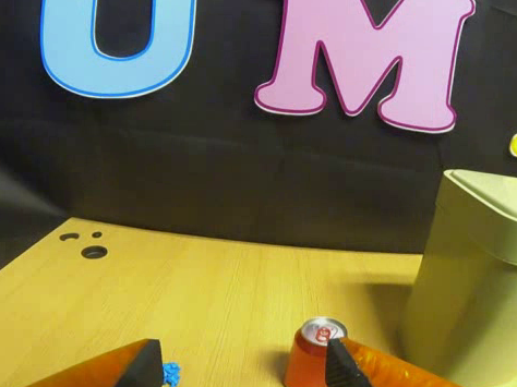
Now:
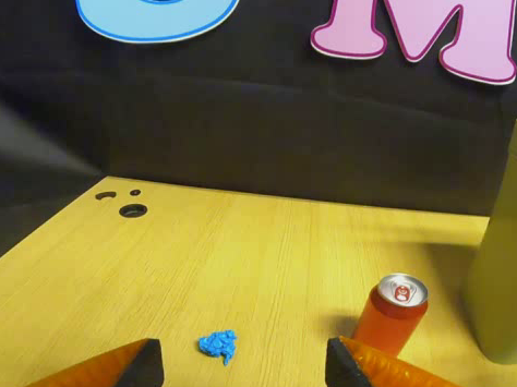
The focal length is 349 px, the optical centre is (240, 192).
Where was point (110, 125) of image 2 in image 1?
[73, 171]
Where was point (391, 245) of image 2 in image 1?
[333, 286]
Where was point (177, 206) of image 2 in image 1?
[135, 248]
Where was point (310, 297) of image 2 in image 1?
[252, 333]
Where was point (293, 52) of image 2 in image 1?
[240, 107]
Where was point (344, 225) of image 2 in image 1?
[288, 266]
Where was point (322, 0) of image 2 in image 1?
[266, 57]
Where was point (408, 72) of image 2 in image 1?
[347, 126]
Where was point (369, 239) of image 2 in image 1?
[312, 280]
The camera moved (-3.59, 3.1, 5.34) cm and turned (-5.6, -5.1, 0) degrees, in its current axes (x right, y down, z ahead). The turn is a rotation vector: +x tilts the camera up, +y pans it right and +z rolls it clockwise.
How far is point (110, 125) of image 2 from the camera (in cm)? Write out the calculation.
In image 1: (73, 171)
Lens distortion: too large to triangulate
Depth by eye ≈ 64.7 cm
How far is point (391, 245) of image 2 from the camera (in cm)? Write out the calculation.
In image 1: (333, 286)
Lens distortion: too large to triangulate
Depth by eye ≈ 56.5 cm
